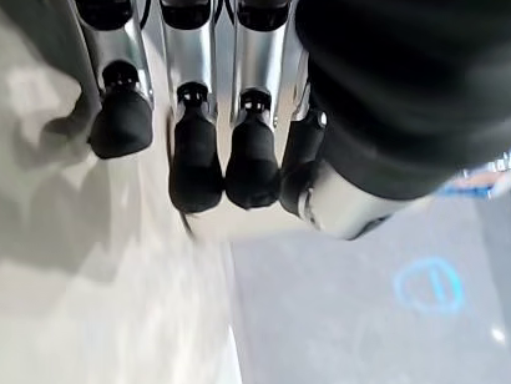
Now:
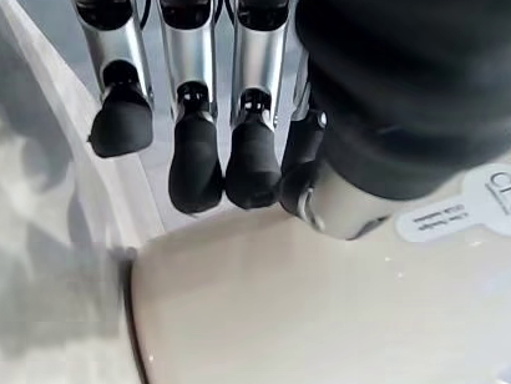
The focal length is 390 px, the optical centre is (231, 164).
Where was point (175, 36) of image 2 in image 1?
on the gripper
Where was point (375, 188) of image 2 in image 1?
on the gripper
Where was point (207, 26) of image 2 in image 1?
on the gripper
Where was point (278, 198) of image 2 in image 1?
on the gripper
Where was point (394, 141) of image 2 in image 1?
on the gripper
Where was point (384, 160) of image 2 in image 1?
on the gripper
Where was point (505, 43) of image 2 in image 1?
on the gripper
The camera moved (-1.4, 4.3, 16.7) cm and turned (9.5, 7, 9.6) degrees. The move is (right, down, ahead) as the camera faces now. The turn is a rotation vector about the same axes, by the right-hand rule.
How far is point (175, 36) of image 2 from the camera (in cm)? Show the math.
In image 1: it moves with the camera, so can't triangulate
Estimated depth ≈ 13.6 cm
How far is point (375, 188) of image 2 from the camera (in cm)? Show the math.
In image 1: it moves with the camera, so can't triangulate
Estimated depth ≈ 7.8 cm
